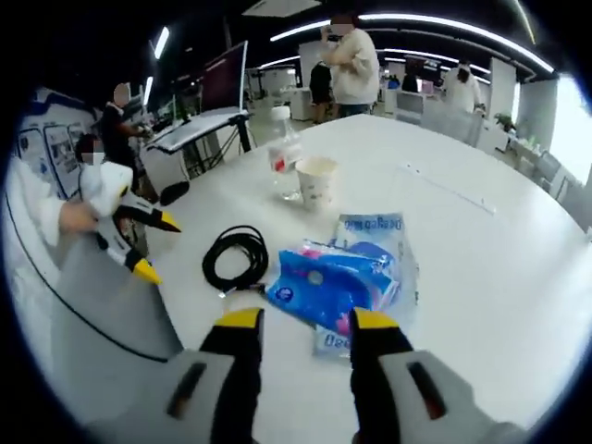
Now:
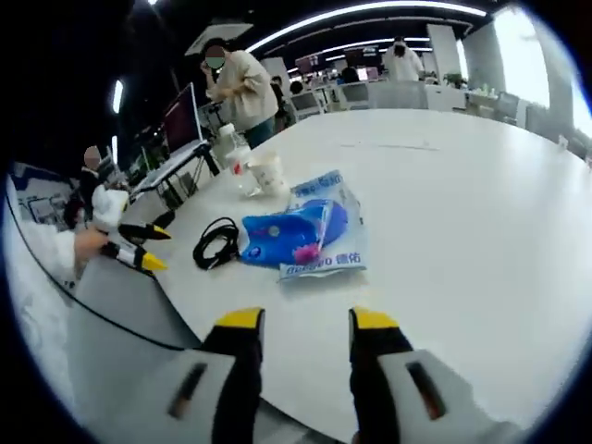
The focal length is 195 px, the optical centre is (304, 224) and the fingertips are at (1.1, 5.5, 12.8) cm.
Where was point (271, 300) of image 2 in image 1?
[298, 366]
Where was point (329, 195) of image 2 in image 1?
[385, 241]
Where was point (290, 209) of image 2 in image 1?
[337, 246]
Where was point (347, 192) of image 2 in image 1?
[406, 249]
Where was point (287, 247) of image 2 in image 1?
[328, 305]
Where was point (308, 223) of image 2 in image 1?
[362, 285]
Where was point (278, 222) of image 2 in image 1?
[324, 270]
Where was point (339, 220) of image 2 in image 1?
[393, 286]
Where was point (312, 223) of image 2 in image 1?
[366, 287]
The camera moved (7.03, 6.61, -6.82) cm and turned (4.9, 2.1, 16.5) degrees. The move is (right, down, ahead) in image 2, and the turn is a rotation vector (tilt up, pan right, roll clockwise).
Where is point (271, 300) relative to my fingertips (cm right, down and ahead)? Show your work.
Same point in image 1: (298, 366)
Lens distortion: too large to triangulate
Estimated depth ≈ 22.3 cm
Right of the camera ≈ -4.0 cm
Down from the camera ≈ 9.2 cm
Offset = (right, down, depth) - fingertips = (-4.0, 9.2, 22.3) - (1.1, 5.5, 12.8) = (-5.1, 3.7, 9.5) cm
Would the fingertips close on that exact spot? no
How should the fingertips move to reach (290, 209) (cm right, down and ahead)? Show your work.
Same point in image 1: (337, 246)
Lens distortion: small
Corrected for the turn = (337, 246) rotated by (-4.9, -2.1, -16.5) degrees = (337, 253)
Disparity in x = 337 - 290 = 47 px
Pixels from centre = 337 - 304 = 33 px
Depth = (focal length · move right - pixels from centre · move ahead) / disparity = (195 · 7.03 - 33 · (-6.82)) / 47 = (1370.85 - (-225.06)) / 47 = 1595.91 / 47 = 34.0 cm
Right of the camera ≈ -2.3 cm
Down from the camera ≈ -2.7 cm
Offset = (right, down, depth) - fingertips = (-2.3, -2.7, 34.0) - (1.1, 5.5, 12.8) = (-3.4, -8.2, 21.2) cm
Would the fingertips close on that exact spot? no
